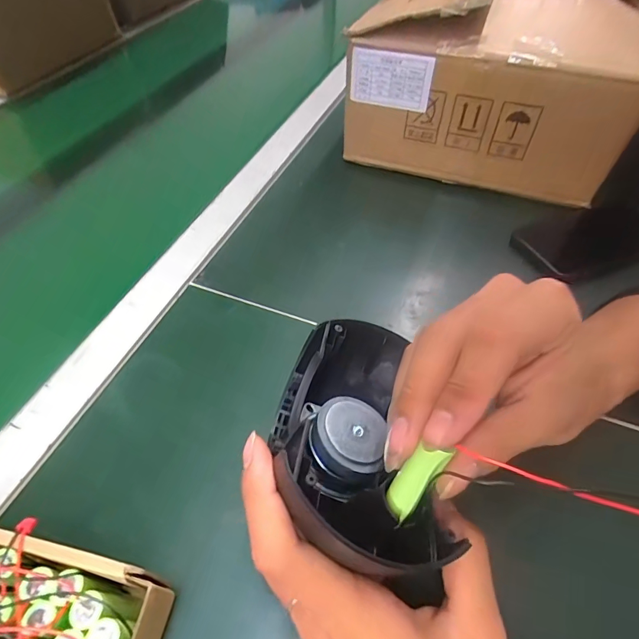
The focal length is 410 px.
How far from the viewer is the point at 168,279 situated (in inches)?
14.55

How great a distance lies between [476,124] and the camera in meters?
0.404

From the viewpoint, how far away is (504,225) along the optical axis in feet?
1.536

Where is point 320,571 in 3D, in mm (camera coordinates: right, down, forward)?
(1, 99, 161)

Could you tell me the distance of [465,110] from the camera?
15.67 inches

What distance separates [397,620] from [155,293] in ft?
0.982

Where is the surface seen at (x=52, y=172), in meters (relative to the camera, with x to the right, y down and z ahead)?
(-0.454, -0.250, 0.699)

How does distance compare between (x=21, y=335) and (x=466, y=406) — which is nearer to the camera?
(x=466, y=406)

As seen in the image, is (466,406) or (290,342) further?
(290,342)

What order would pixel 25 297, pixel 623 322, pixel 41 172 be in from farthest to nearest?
1. pixel 25 297
2. pixel 41 172
3. pixel 623 322

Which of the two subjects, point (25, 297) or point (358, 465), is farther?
point (25, 297)

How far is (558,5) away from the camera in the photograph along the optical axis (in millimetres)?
391

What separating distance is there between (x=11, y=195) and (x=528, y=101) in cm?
78.5

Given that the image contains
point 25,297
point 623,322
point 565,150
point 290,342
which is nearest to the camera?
point 623,322

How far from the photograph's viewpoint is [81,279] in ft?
2.601

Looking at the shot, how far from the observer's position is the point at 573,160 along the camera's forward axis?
1.298ft

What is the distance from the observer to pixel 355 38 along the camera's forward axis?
0.400 meters

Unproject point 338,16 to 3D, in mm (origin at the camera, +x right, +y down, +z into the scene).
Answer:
(80, -1297, 1755)

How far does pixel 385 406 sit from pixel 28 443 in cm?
24.2

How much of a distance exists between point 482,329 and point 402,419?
0.048 meters

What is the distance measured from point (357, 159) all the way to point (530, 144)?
181 millimetres

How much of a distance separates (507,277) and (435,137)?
0.945ft

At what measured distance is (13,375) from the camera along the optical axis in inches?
30.99
